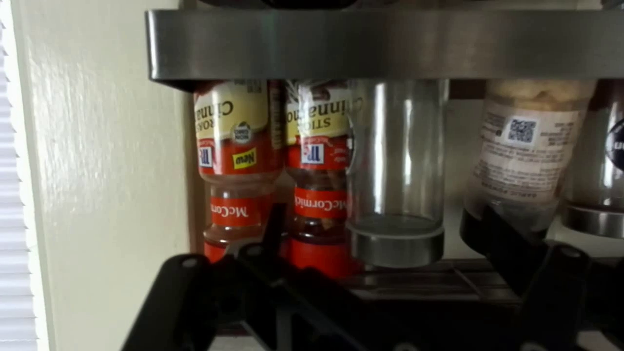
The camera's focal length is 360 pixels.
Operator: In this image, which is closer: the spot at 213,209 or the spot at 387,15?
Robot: spot at 387,15
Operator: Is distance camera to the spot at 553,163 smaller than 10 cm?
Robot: No.
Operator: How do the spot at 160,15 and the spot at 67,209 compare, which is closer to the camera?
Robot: spot at 160,15
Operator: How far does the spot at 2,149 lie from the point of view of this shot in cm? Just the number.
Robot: 31
